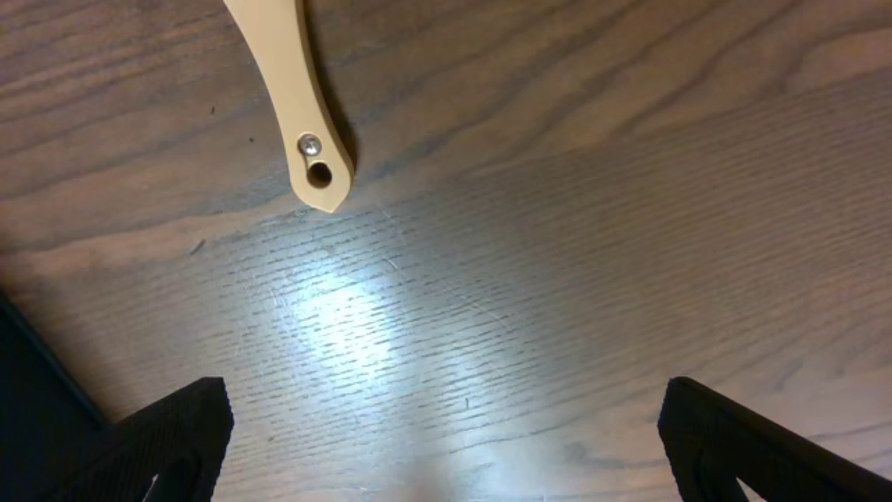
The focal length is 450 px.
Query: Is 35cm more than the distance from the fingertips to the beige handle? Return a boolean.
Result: True
